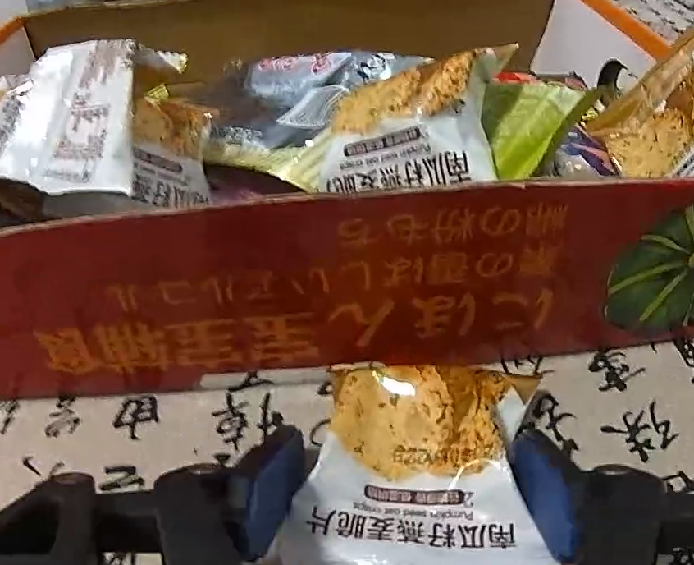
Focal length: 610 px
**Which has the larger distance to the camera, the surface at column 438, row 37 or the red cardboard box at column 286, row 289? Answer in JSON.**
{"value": "surface at column 438, row 37"}

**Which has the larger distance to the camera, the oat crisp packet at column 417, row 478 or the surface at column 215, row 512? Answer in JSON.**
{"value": "oat crisp packet at column 417, row 478"}

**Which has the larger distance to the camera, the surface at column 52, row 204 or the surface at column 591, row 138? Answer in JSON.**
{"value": "surface at column 591, row 138"}

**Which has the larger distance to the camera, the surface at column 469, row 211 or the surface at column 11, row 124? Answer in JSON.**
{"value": "surface at column 11, row 124"}

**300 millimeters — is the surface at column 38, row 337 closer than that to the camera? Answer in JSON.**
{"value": true}

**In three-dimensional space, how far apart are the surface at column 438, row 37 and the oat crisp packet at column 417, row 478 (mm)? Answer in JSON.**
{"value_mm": 275}

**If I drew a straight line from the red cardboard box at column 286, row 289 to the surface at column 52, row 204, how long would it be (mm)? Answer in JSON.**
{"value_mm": 71}

